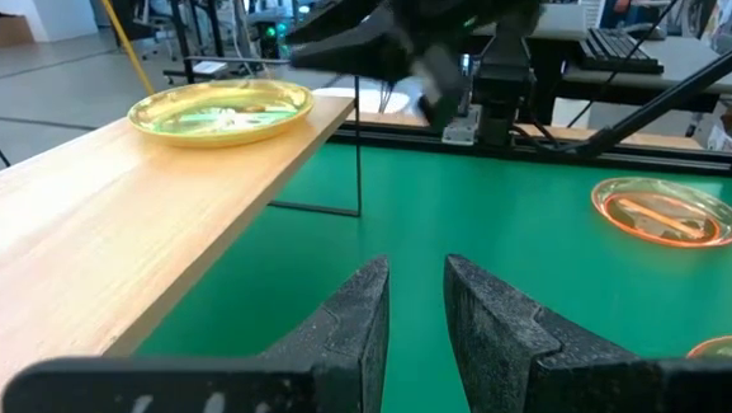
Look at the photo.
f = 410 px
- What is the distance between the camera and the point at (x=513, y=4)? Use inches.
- 12.2 in
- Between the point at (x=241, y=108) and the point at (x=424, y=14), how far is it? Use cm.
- 19.9 cm
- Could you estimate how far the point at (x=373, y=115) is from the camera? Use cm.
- 80.9 cm
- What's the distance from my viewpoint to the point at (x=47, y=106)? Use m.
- 3.216 m
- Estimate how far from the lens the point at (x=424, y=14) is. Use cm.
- 28.7 cm
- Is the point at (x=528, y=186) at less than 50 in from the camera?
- Yep
